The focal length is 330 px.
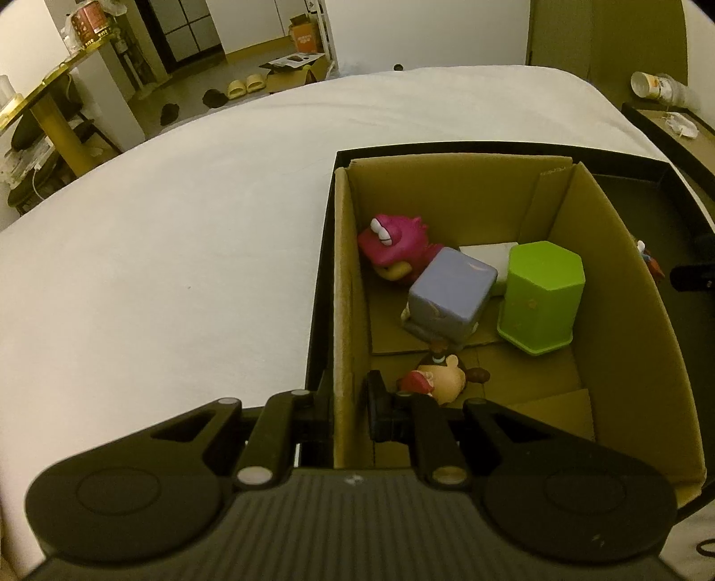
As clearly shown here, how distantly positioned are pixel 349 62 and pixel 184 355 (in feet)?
4.718

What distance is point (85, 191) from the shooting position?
18.23 inches

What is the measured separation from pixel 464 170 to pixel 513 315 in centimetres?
9.3

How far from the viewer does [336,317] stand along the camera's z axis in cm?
12.6

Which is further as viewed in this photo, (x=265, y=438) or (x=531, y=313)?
(x=531, y=313)

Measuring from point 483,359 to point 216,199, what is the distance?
324 mm

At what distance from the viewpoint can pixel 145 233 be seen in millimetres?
346

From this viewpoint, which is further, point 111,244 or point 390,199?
point 111,244

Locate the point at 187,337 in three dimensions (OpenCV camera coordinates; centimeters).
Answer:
(-13.9, 3.4, 25.8)

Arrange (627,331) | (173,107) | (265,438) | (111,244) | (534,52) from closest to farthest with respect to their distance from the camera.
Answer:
(265,438)
(627,331)
(111,244)
(534,52)
(173,107)

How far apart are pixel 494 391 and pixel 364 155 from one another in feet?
0.834

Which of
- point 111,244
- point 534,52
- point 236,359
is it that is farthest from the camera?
point 534,52

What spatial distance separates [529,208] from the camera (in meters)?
0.199

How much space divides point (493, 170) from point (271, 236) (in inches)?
8.01

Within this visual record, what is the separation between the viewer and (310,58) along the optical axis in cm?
120.2

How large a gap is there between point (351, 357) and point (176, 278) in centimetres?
24.5

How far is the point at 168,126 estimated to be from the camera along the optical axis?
150.7cm

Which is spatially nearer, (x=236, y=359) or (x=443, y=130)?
(x=236, y=359)

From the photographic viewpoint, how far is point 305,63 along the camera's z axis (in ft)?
3.821

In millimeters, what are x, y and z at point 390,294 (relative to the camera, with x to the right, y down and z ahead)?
(28, -2, 229)

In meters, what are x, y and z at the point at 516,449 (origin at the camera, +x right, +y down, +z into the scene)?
(0.037, 0.034, 0.061)

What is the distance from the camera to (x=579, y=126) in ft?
1.085

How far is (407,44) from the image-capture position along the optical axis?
112.3 cm
